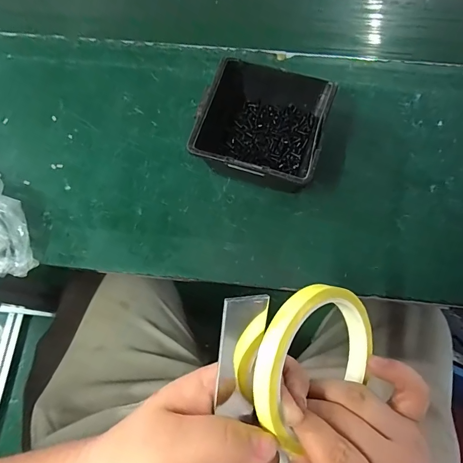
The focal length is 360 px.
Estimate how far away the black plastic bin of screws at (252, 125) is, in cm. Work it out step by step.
Edge pixels: (197, 108), (321, 142)
True span ≈ 13.1 cm
Span in the image = √((321 − 197)² + (142 − 108)²) = 129 px
Distance from the camera = focal length × true span ÷ span in the image = 360 × 13.1 ÷ 129 = 36.6 cm
